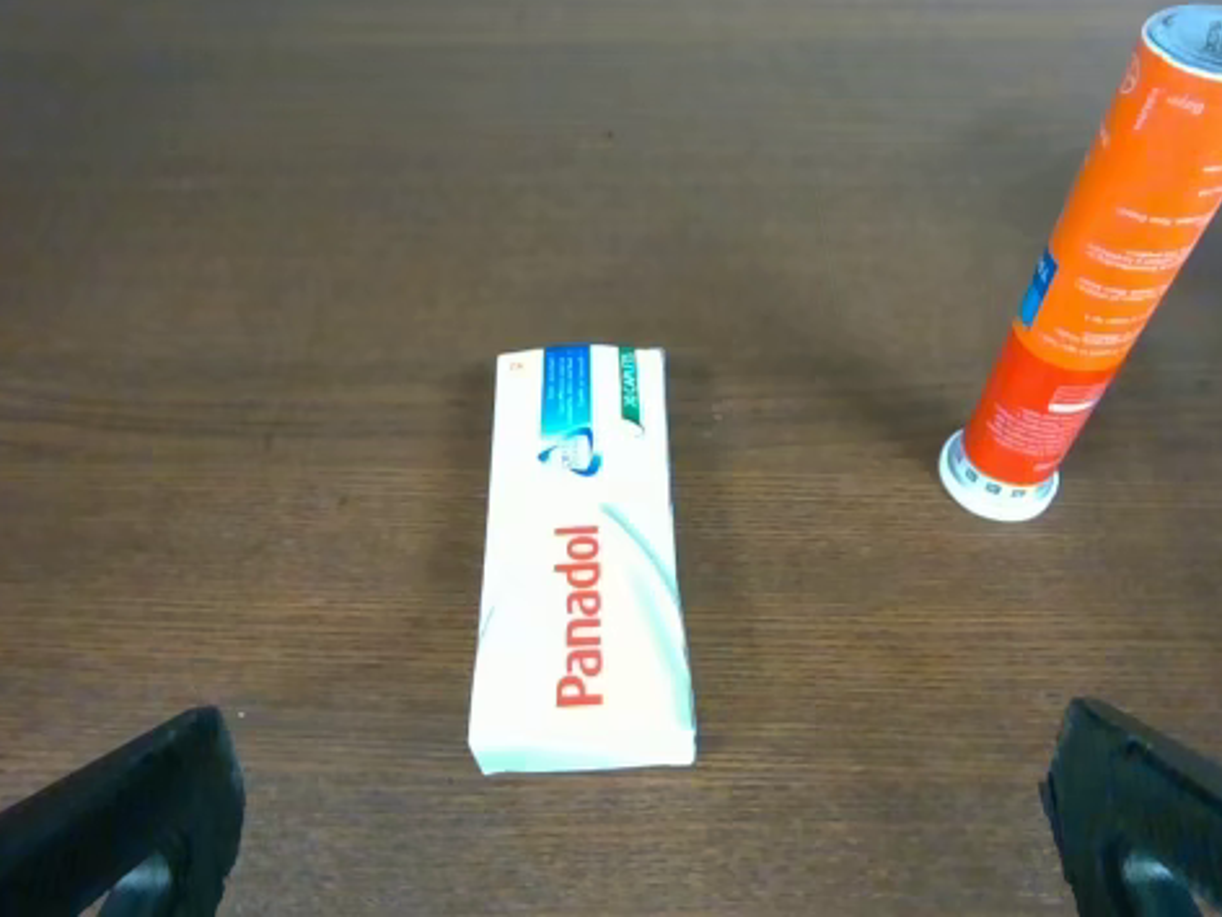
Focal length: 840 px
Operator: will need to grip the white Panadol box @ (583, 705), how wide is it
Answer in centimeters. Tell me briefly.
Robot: Edge to edge, the white Panadol box @ (583, 705) spans 4.8 centimeters.
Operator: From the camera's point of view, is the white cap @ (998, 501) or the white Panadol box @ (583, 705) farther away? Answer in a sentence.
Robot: Looking at the white Panadol box @ (583, 705) and the white cap @ (998, 501), the one further back is the white cap.
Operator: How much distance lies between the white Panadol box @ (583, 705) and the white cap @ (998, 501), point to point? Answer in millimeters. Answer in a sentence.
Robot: Measured point to point, the white Panadol box @ (583, 705) and the white cap @ (998, 501) are 139 millimeters apart.
